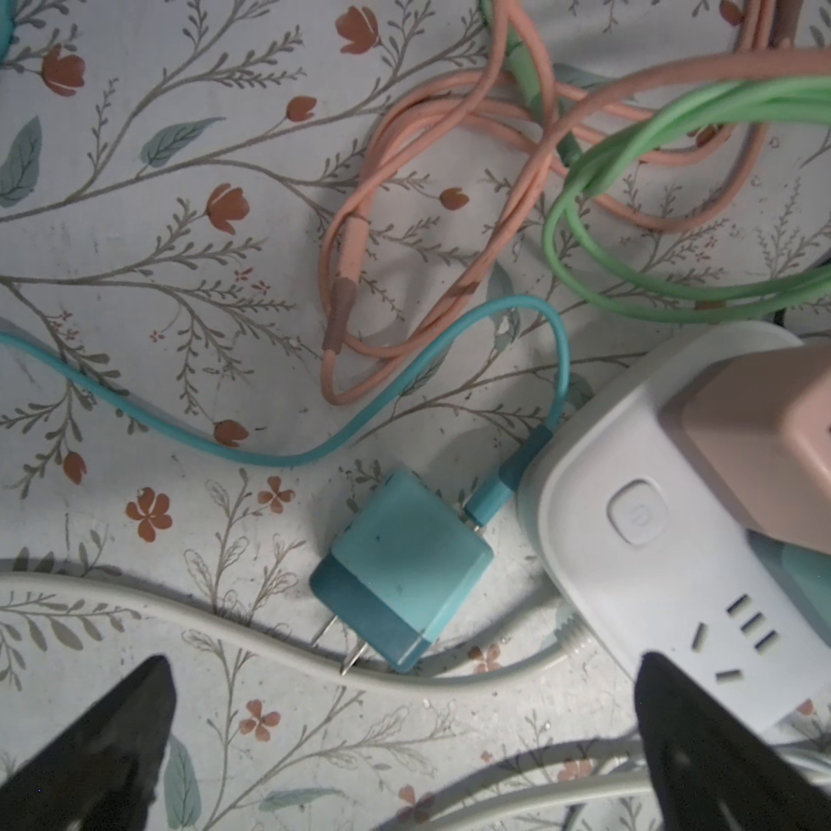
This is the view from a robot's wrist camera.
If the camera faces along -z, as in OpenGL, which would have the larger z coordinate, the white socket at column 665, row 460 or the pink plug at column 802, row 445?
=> the pink plug
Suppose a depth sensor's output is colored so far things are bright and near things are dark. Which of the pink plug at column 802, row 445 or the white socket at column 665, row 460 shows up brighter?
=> the white socket
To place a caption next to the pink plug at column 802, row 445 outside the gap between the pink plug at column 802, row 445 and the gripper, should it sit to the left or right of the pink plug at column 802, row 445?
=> right
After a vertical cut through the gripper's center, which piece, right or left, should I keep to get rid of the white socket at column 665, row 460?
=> left
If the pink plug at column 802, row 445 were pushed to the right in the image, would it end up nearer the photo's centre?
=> no
